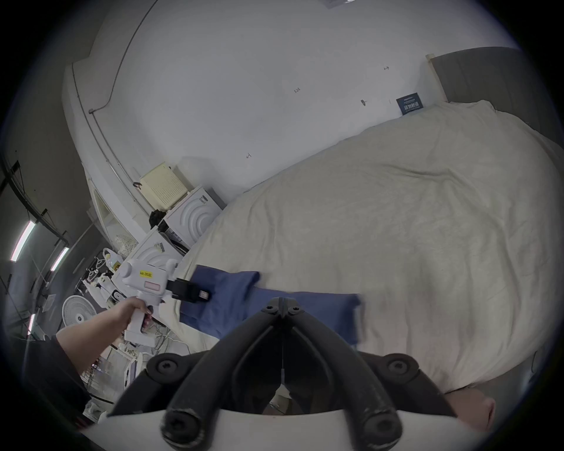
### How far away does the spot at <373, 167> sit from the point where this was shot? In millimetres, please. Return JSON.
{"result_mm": 468}

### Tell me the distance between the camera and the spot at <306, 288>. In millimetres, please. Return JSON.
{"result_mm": 310}

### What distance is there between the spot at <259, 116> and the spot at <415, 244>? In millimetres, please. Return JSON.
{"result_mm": 1254}

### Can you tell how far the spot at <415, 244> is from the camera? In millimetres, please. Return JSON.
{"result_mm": 225}

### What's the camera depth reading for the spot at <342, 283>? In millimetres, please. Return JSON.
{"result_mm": 270}

